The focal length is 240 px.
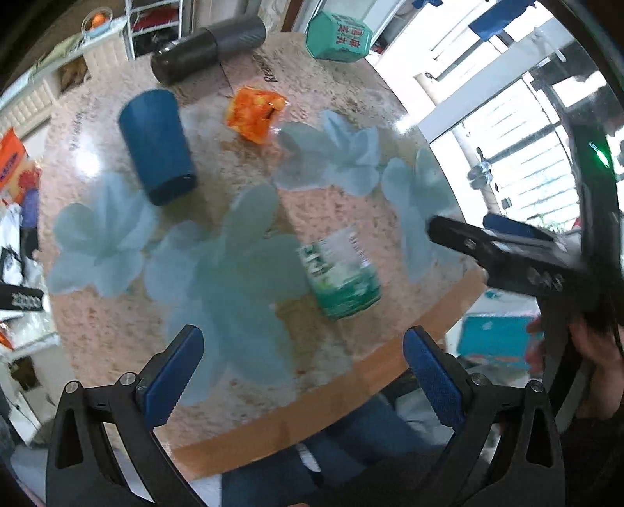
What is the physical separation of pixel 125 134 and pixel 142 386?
236 millimetres

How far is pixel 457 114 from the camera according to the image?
519 millimetres

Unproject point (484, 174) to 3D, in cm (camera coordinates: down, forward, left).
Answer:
(-71.9, 151.2, -149.5)

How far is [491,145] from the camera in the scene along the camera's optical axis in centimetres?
153.8

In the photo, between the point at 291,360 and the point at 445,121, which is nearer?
the point at 291,360

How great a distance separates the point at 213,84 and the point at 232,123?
0.389 ft

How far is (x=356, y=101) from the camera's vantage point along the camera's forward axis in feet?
1.099

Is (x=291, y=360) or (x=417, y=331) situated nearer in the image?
(x=417, y=331)

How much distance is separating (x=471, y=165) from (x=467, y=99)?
161.6cm

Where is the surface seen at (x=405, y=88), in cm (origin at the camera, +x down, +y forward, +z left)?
(-154.6, 162.0, -88.5)

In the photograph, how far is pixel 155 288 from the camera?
205 millimetres

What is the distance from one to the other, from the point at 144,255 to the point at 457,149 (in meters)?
2.300

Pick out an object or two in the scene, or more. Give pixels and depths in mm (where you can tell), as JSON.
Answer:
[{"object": "orange snack packet", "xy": [256, 113], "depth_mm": 210}, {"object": "green box", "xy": [337, 35]}, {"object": "black cylinder", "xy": [203, 48]}, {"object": "dark blue cup", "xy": [157, 146], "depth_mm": 172}, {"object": "table", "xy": [254, 413], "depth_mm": 213}, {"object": "barcode label", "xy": [357, 247], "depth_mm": 212}]

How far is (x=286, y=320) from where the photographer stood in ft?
0.795

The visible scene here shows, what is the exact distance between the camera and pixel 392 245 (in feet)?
0.987

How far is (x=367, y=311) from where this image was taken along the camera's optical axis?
0.274m

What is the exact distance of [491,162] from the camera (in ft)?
5.257

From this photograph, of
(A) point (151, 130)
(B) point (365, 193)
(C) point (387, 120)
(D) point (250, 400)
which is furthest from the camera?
(C) point (387, 120)
